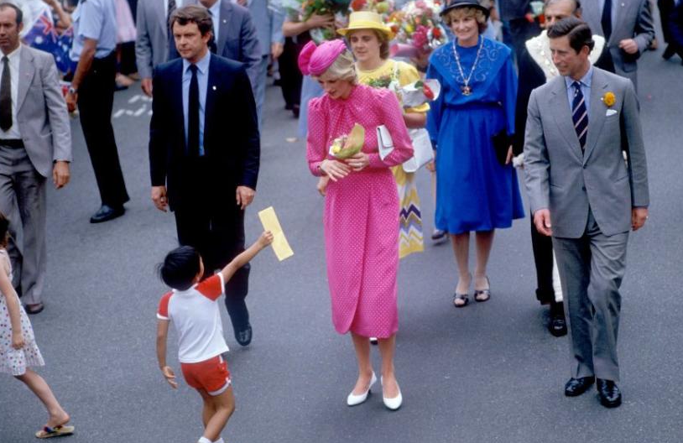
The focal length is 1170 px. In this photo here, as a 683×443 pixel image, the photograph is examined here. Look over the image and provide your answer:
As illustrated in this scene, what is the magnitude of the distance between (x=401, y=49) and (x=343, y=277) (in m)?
3.35

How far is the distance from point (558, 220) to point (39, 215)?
13.8 feet

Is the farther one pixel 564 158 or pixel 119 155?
pixel 119 155

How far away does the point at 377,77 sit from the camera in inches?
319

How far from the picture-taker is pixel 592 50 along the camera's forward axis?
7.32 meters

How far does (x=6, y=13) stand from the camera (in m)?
8.51

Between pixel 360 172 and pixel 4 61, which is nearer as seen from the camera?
pixel 360 172

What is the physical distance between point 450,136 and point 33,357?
10.7 feet

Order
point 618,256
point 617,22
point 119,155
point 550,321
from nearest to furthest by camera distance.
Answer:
point 618,256
point 550,321
point 617,22
point 119,155

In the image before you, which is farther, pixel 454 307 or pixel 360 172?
pixel 454 307

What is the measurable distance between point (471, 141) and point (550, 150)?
1638mm

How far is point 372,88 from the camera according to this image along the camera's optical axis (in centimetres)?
688

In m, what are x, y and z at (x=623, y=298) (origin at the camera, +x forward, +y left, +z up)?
(8.18, -1.97, -0.54)

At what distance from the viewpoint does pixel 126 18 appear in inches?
644

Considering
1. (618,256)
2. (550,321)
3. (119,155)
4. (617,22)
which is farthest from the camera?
(119,155)

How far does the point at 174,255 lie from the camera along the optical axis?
5.98 metres

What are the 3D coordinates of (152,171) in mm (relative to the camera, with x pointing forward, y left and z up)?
(7531, 1215, 321)

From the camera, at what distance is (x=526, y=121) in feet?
23.1

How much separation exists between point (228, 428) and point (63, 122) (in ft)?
10.6

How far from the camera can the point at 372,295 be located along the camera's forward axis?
679 centimetres

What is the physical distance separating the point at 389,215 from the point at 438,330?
4.47 feet

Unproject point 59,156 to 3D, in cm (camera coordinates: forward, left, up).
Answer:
(884, 213, 49)

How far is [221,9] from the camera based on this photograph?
32.8ft
